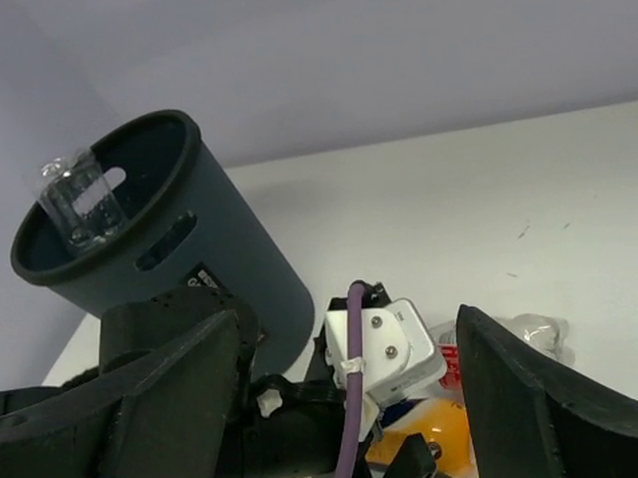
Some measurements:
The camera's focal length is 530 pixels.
Question: After going 30 cm forward, am I still short of the round black bin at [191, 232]?
Answer: No

Question: I need to line up with the round black bin. How far sideways? (in centimeters) No need to be exact.
Answer: Left by 13 cm

